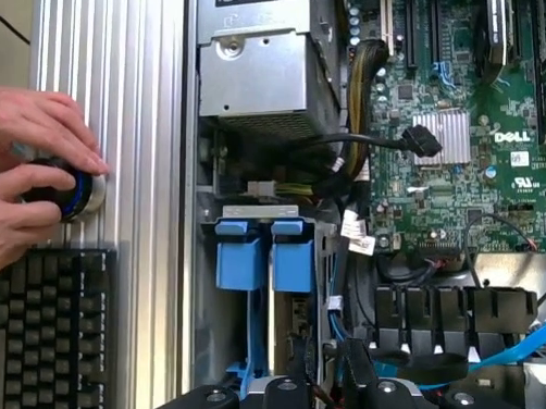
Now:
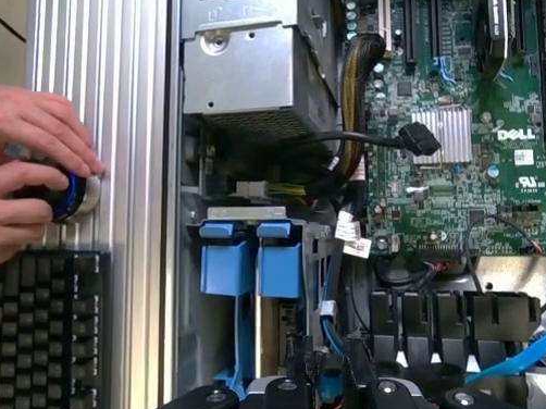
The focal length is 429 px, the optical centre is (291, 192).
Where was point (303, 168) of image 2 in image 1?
[309, 168]
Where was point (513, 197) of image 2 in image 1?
[510, 197]
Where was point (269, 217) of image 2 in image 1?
[282, 215]
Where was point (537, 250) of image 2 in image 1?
[533, 248]
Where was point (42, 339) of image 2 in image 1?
[49, 336]
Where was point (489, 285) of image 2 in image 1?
[487, 281]
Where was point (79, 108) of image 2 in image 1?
[84, 108]
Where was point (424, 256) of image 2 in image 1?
[425, 253]
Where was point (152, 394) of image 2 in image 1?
[158, 390]
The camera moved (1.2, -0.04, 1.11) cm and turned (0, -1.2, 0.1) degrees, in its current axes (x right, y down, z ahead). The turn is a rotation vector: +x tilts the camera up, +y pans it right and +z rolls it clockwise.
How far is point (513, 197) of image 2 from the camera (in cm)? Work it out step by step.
In image 1: (510, 197)
Lens distortion: small
With the camera's turn undone = (510, 197) rotated by (0, 1.2, -0.1) degrees = (521, 197)
Disparity in x = 521 − 513 = 8 px, too small to triangulate
Depth by eye ≈ 32.8 cm
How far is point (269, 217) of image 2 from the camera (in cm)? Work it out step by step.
In image 1: (282, 215)
Lens distortion: small
With the camera's turn undone = (282, 215) rotated by (0, 1.2, -0.1) degrees = (291, 215)
Disparity in x = 291 − 269 = 22 px
Pixels from centre = 291 − 291 = 0 px
Depth = (focal length × move right − pixels from centre × move ahead) / disparity = (429 × 1.2 − 0 × 1.11) / 22 = (514.8 − 0) / 22 = 514.8 / 22 = 23.4 cm
